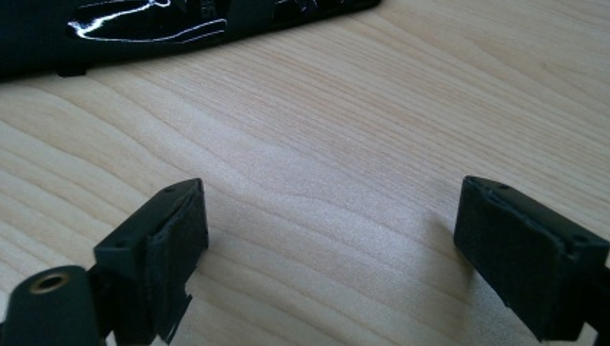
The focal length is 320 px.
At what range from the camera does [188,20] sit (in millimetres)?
140

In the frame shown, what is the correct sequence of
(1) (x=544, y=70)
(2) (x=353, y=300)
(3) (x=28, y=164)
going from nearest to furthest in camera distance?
(2) (x=353, y=300) → (3) (x=28, y=164) → (1) (x=544, y=70)

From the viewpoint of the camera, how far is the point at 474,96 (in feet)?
0.433

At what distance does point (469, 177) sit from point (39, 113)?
0.160 meters

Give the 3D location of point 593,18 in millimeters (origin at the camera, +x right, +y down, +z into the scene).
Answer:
(143, -77, 155)

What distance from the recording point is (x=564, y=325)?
6.0cm

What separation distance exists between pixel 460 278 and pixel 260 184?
71 millimetres

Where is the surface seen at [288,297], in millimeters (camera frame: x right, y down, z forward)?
(-5, 37, 94)

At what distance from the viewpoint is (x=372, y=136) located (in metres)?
0.122

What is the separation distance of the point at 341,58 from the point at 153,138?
0.087m

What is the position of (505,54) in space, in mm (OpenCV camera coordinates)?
(92, -55, 144)

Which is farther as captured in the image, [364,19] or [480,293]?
[364,19]

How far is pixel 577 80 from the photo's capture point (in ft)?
0.446

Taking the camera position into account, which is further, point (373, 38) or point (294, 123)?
point (373, 38)

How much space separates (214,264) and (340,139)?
2.48 inches

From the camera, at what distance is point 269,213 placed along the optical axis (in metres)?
0.107

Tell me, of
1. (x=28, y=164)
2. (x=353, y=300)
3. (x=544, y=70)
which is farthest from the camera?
(x=544, y=70)

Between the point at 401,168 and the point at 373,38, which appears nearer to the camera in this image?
the point at 401,168

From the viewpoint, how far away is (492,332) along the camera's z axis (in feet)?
0.296

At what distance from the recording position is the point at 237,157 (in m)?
0.117

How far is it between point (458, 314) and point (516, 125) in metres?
0.079

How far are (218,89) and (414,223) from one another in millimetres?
94

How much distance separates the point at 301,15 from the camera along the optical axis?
14.7 centimetres
